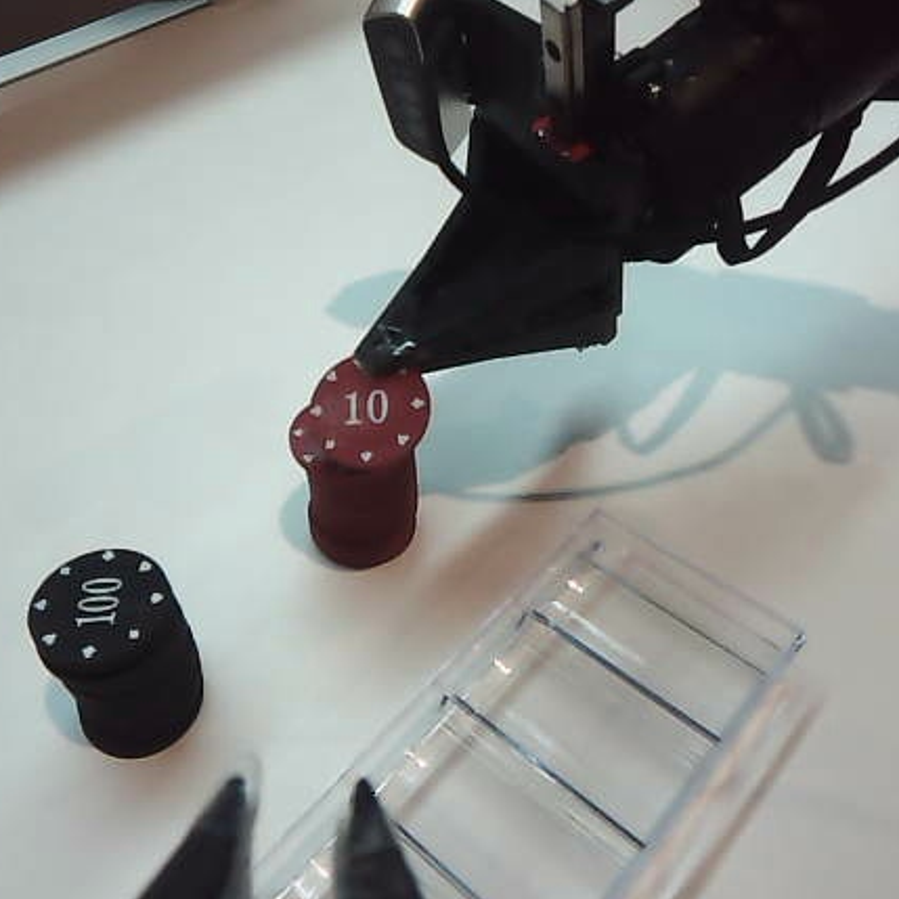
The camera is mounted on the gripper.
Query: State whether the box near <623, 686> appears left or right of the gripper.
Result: right
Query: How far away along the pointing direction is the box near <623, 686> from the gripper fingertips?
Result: 16.3 centimeters
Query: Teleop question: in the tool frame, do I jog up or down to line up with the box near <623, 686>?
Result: down
